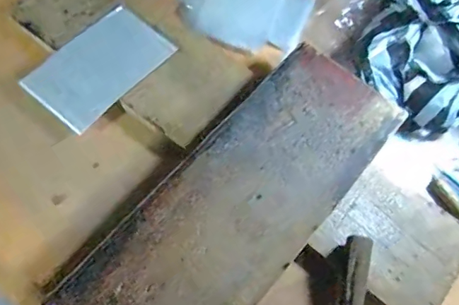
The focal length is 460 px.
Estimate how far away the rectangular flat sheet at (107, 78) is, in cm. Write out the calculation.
Endpoints: (48, 110), (147, 24)
Physical span ≈ 17.8 cm
Span in pixels = √((147 − 48)² + (110 − 24)²) = 131 px
Depth = focal length × physical span / span in pixels = 460 × 17.8 / 131 = 62.5 cm
